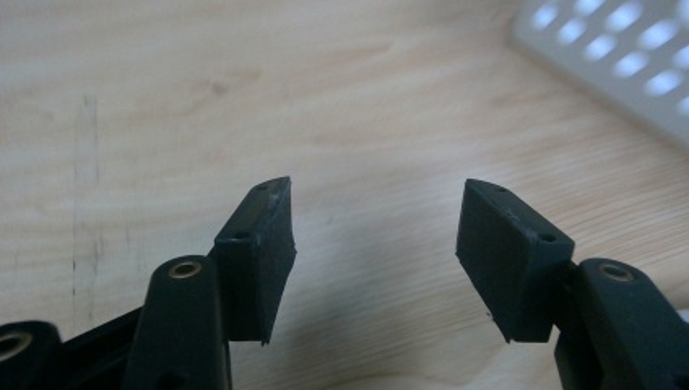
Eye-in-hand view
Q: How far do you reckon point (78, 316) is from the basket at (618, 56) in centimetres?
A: Around 24.5 centimeters
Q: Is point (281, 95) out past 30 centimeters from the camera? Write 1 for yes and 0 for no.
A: 0
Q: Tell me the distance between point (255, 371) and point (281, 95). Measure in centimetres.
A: Around 12.3 centimeters
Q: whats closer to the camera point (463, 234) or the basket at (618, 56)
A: Point (463, 234)
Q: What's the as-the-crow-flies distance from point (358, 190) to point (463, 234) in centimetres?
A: Around 5.8 centimeters
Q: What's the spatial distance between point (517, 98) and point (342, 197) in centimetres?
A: Around 10.4 centimeters
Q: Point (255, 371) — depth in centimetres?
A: Around 11.7 centimeters
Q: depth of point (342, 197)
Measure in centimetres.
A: Around 14.8 centimeters
